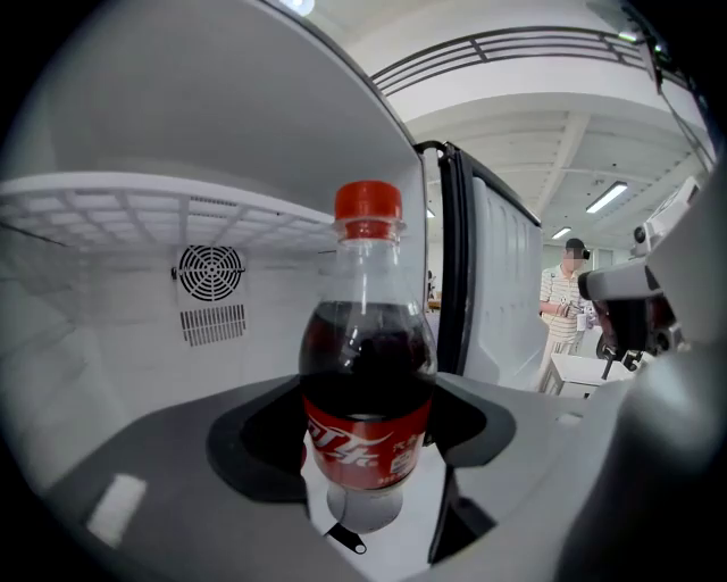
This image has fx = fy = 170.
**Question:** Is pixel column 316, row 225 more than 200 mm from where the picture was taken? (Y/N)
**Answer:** N.

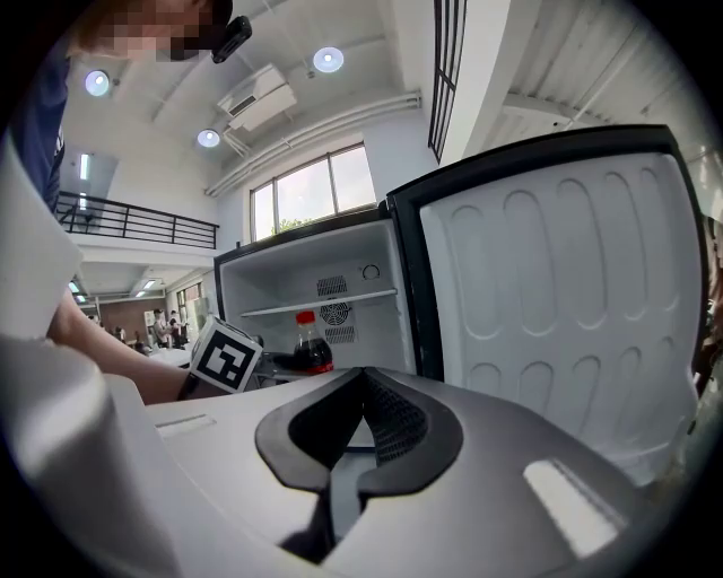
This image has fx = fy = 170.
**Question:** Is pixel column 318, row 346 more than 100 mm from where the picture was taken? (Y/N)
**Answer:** Y.

